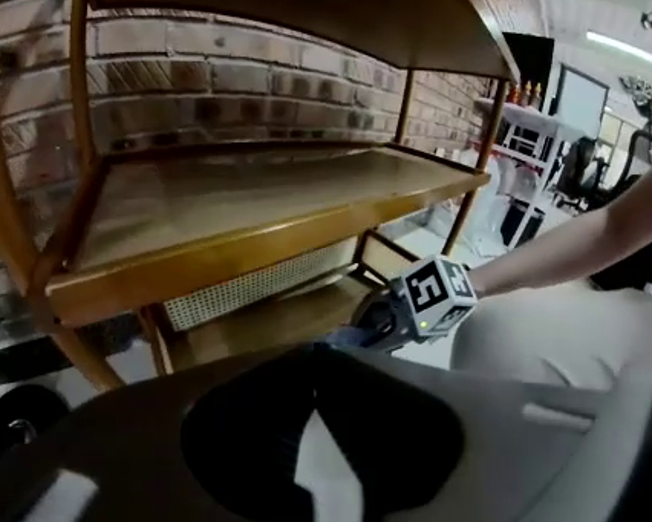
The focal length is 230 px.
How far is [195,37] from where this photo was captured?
232 mm

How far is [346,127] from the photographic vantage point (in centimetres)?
55.2

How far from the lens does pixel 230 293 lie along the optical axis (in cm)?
52.3

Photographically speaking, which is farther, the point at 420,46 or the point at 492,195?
the point at 492,195

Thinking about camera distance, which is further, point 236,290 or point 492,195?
point 492,195

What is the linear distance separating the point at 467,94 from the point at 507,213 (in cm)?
73.0

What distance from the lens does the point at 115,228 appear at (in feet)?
0.372

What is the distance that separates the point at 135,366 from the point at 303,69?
0.767 m

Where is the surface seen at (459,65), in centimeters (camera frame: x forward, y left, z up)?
(32.6, -27.3, 37.0)

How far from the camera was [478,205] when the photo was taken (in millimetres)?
1051

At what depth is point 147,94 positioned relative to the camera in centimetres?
24.3

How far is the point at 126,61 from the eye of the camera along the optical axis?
19.2cm

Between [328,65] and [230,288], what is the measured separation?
0.565 meters

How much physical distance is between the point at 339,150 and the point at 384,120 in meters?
0.287

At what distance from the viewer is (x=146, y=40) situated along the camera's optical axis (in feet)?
0.625

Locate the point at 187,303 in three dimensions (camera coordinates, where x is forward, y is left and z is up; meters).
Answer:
(0.456, 0.299, -0.101)

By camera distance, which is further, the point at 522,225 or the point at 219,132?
the point at 522,225
